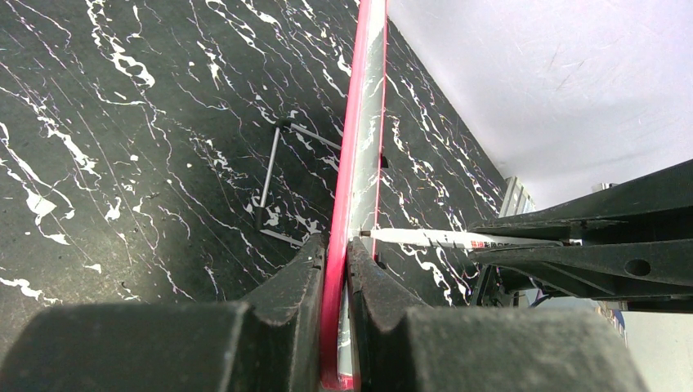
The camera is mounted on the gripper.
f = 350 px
**Question:** Relative to the gripper, is the white marker on the left? True or false?
**Answer:** false

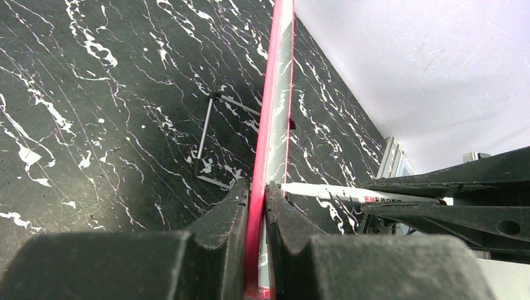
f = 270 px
**Question:** Relative to the gripper, is the board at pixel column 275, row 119 on the left? True or false?
**Answer:** false

